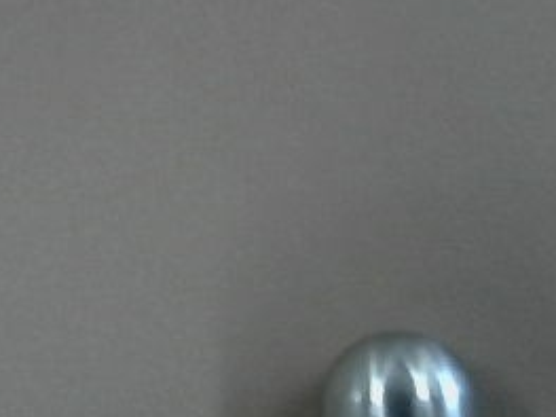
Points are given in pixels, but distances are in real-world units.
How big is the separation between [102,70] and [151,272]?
3.4 cm

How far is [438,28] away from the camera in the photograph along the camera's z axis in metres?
0.161

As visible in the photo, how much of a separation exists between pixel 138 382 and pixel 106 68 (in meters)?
0.052

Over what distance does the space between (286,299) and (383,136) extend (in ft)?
0.102

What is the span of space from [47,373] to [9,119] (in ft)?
0.139

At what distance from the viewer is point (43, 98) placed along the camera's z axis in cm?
16.4

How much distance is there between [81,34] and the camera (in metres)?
0.163

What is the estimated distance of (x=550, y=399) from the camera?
0.159 meters

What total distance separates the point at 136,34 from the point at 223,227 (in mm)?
35

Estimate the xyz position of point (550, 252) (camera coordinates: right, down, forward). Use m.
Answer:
(0.045, 0.007, 0.160)

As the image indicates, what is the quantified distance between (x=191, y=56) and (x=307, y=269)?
0.132ft

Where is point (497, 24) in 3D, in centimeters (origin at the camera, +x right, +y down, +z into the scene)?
(3.6, -3.0, 16.0)

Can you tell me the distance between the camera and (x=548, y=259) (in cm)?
16.0

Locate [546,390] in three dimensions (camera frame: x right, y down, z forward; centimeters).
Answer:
(4.4, 3.0, 15.9)

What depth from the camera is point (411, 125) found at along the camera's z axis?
161 millimetres

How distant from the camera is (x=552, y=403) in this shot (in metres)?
0.159

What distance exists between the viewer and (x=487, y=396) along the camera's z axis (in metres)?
0.160

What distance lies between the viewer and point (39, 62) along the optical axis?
0.537 feet
